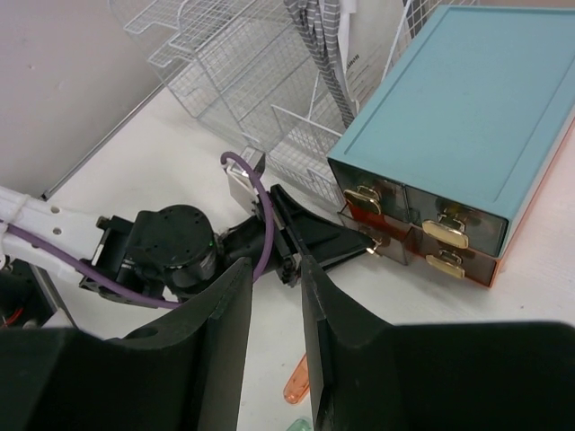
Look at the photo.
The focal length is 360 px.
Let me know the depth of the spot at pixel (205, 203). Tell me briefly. About 57.9 centimeters from the camera.
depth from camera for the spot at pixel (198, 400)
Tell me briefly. Roughly 6.4 centimeters from the viewpoint.
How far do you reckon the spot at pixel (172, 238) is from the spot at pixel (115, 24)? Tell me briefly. About 76.1 centimeters, straight-line.
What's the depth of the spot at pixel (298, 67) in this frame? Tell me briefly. 66.7 centimeters.
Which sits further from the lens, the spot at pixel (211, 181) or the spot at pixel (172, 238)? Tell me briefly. the spot at pixel (211, 181)
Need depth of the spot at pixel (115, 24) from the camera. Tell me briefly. Roughly 80.8 centimeters.
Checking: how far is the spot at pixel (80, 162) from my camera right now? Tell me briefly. Approximately 79.1 centimeters.
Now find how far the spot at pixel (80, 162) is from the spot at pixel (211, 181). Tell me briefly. I get 39.4 centimeters.
